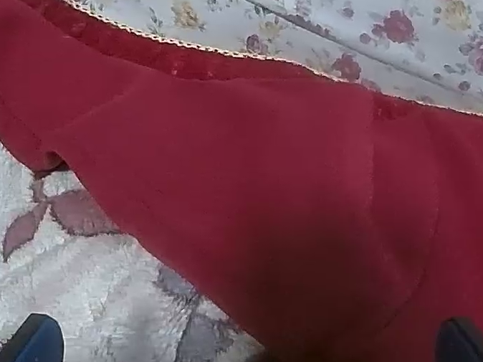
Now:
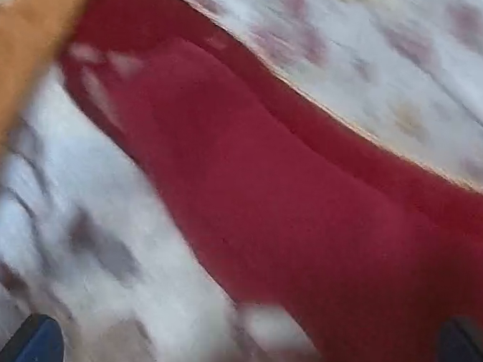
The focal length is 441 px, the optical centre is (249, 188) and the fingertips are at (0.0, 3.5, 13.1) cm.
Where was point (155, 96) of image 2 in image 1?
out of view
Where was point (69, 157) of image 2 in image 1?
out of view
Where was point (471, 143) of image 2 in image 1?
[243, 19]
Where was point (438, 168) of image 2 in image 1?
[221, 49]
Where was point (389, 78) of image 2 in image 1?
out of view
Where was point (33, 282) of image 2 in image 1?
out of view
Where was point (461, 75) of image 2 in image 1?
out of view
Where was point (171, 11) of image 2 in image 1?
out of view
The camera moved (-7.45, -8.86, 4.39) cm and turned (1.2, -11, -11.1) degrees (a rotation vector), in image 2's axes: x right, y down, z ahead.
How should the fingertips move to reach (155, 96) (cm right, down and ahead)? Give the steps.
Same point in image 1: out of view, so can't triangulate
Depth by eye ≈ 25.7 cm
Right of the camera ≈ -5.7 cm
Down from the camera ≈ -5.5 cm
Offset = (right, down, depth) - fingertips = (-5.7, -5.5, 25.7) - (0.0, 3.5, 13.1) = (-5.7, -9.0, 12.6) cm
If I closed now, would that point be between the fingertips? no
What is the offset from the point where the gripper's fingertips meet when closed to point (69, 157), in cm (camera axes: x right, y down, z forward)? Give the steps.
Same point in image 1: out of view, so can't triangulate
Depth by eye ≈ 22.3 cm
Right of the camera ≈ -9.7 cm
Down from the camera ≈ -1.7 cm
Offset = (right, down, depth) - fingertips = (-9.7, -1.7, 22.3) - (0.0, 3.5, 13.1) = (-9.7, -5.2, 9.2) cm
If I closed now, would that point be between the fingertips? no
